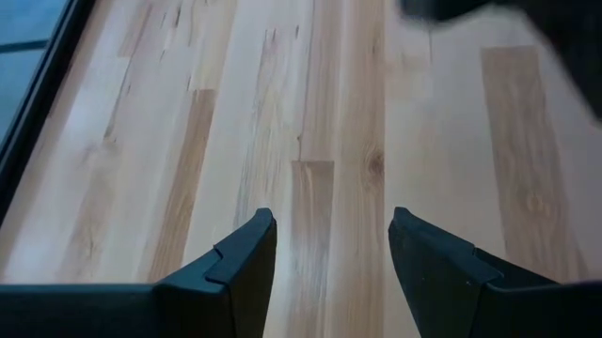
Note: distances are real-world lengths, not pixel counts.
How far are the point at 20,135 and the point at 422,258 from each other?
0.460m

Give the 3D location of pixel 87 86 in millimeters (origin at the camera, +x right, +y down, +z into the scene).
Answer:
(-267, -105, 373)

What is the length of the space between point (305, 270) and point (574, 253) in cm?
19.3

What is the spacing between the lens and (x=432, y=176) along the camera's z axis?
0.251 m

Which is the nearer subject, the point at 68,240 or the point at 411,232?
the point at 411,232

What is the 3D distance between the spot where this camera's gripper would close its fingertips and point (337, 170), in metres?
0.163

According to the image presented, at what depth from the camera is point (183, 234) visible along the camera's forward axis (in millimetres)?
276

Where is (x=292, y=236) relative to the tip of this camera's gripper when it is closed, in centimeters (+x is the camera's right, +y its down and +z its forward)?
(-2.0, 3.5, 14.7)

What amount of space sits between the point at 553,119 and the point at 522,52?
72mm

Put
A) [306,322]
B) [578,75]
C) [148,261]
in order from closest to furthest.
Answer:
[578,75] < [306,322] < [148,261]

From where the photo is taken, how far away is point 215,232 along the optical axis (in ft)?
0.889

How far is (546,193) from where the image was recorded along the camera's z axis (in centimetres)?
22.9

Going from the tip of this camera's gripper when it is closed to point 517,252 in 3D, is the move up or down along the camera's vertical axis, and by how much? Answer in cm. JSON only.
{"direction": "down", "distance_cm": 3.9}

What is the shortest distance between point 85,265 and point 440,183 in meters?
0.329

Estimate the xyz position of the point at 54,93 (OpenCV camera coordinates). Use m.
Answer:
(-0.315, -0.099, 0.380)

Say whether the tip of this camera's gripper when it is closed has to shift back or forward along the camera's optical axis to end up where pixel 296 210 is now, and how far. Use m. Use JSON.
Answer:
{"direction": "forward", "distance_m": 0.154}

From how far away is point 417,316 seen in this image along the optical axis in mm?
86

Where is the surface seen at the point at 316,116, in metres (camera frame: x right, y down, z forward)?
(0.012, -0.053, 0.294)

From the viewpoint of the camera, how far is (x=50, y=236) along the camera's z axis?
303 mm

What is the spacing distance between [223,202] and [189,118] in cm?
10.6

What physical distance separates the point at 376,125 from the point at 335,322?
169 millimetres

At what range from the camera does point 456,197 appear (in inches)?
9.50

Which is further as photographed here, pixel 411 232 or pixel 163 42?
pixel 163 42

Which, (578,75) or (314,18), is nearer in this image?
(578,75)

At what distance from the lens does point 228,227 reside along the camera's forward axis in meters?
0.270

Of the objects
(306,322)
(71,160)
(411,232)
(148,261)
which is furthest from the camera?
(71,160)

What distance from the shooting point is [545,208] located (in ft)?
0.740
